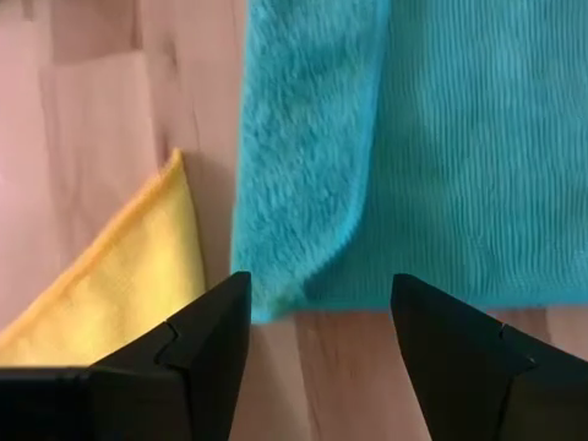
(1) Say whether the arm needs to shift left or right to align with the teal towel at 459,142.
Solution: right
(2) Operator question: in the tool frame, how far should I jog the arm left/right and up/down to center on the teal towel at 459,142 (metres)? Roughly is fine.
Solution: right by 0.05; up by 0.03
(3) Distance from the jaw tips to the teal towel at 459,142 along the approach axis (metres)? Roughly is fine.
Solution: 0.05
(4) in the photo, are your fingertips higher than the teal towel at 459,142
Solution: no
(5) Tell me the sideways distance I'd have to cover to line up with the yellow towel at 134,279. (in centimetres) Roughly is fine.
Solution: left by 7
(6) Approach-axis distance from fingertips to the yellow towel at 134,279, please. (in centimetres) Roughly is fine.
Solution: 3
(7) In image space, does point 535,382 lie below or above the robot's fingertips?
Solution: below
